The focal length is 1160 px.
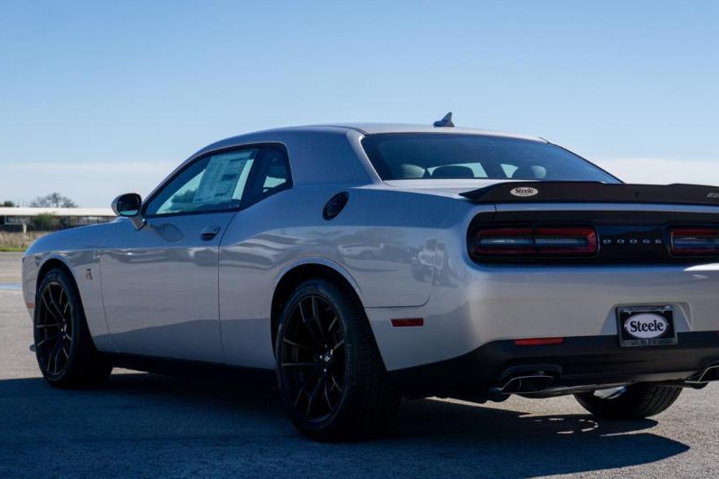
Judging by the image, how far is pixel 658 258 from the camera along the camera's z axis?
5.17 metres

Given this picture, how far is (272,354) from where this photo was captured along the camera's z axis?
5.94 metres

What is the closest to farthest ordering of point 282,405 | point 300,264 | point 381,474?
point 381,474 → point 300,264 → point 282,405

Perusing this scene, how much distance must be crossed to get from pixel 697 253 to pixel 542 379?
98 centimetres

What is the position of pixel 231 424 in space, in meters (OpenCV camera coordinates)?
(-0.68, 0.98, 6.16)

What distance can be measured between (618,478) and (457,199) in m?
1.34

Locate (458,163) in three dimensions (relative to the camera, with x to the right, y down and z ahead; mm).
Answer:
(507, -390, 5906)

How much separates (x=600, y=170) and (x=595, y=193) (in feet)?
4.93

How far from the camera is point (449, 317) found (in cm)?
488

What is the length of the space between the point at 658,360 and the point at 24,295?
499 centimetres

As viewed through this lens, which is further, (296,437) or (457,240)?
(296,437)

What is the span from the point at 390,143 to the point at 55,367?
3215 mm

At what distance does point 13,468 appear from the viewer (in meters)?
4.91

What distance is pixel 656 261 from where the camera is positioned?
5157 millimetres

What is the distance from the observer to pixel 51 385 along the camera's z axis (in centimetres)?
786

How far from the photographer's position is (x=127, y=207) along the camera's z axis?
7264mm

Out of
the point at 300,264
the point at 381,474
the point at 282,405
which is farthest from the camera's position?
the point at 282,405

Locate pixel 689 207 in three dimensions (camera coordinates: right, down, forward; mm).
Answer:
(1517, -148, 5295)

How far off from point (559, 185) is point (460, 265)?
568 mm

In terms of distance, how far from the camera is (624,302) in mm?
5001

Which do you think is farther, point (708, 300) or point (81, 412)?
point (81, 412)

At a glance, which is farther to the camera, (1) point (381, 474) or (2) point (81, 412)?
(2) point (81, 412)

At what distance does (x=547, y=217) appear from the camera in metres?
4.93
